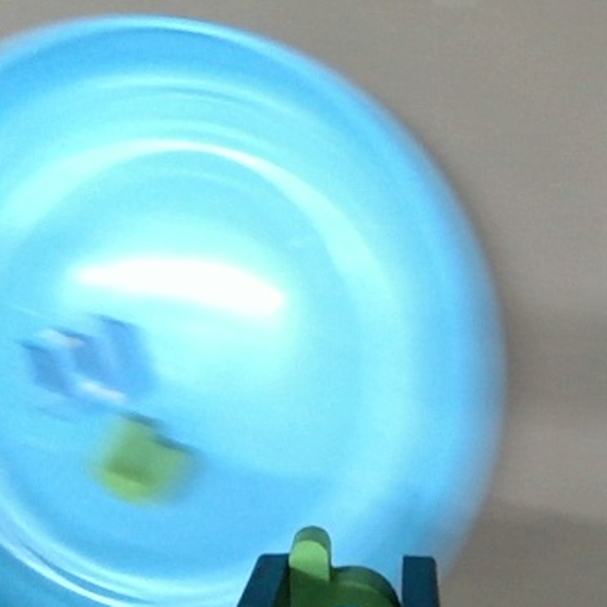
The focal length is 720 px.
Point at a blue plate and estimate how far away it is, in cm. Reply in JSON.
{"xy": [384, 234], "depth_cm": 20.5}
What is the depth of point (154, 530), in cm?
22.4
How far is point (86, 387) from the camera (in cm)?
22.5
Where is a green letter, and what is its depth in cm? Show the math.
Position in the image: (143, 461)
Opposite edges: (108, 444), (182, 487)
Size in the image = √((182 − 108)² + (487 − 444)²) = 86 px
Real size ≈ 2.7 cm
Depth = focal length × real size / size in the image = 720 × 2.7 / 86 = 22.6 cm
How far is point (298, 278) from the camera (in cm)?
21.6
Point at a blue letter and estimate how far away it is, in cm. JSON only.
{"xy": [78, 361], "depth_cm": 22.5}
